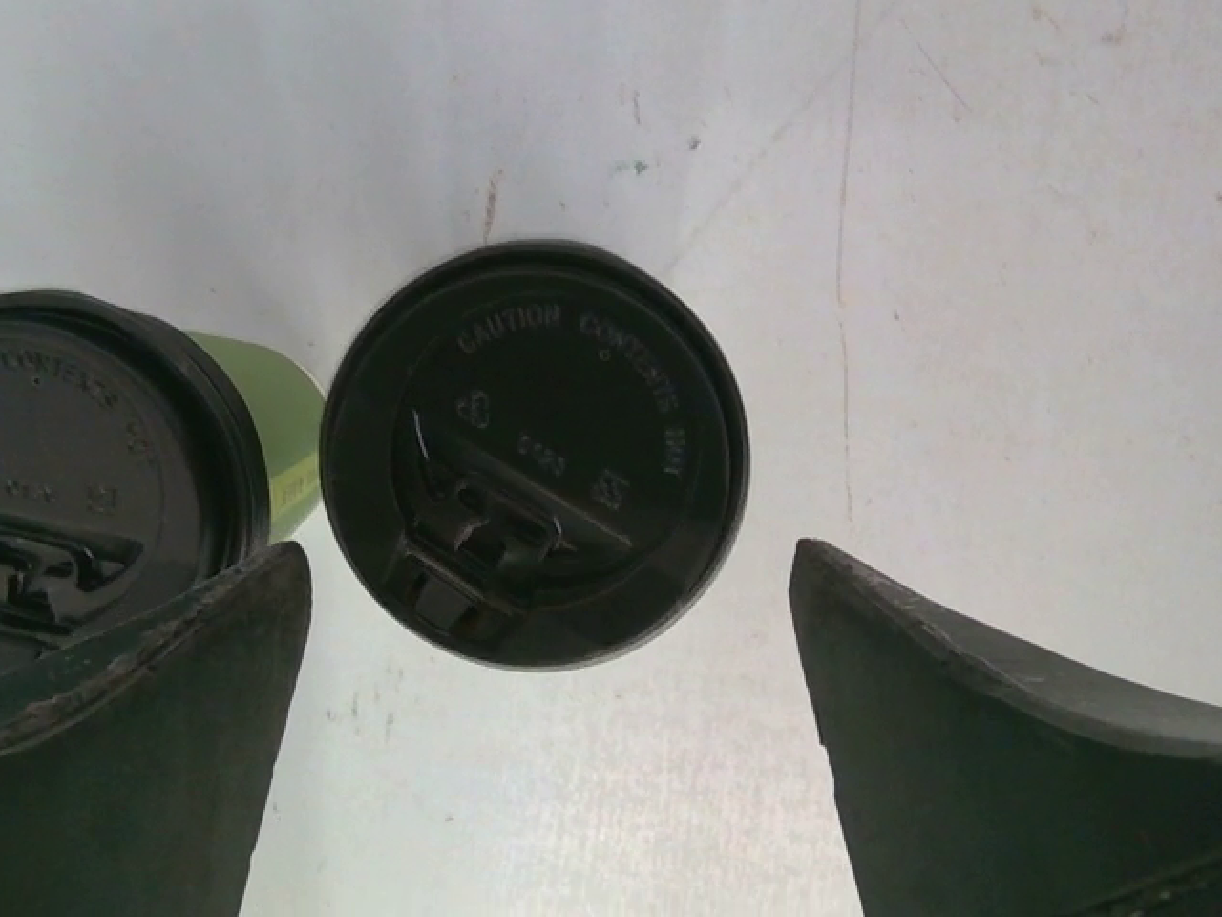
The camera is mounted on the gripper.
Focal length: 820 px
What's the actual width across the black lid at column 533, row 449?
Around 83 millimetres.
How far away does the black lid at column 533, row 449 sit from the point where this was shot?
Around 158 millimetres.
